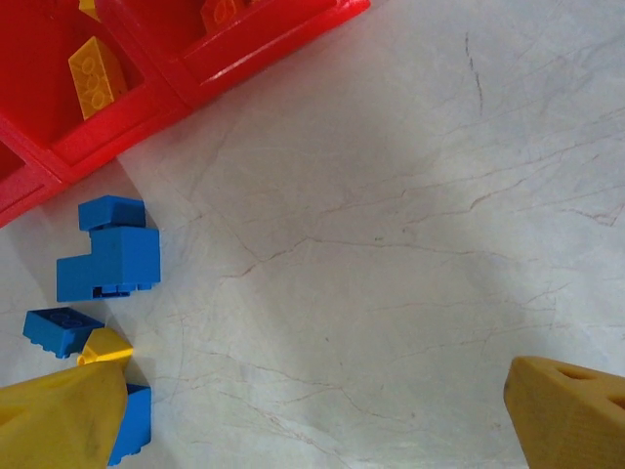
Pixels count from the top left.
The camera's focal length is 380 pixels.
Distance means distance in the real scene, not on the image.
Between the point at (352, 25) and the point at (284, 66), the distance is 1.9 inches.
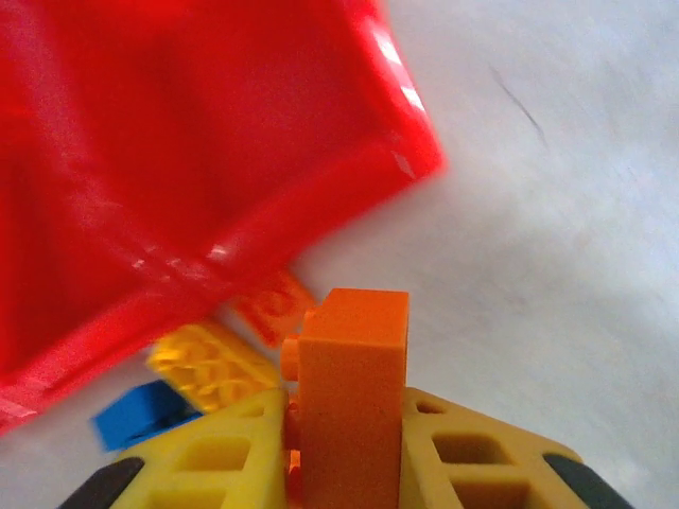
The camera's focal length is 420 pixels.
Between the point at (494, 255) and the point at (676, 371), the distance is 3.2 inches.
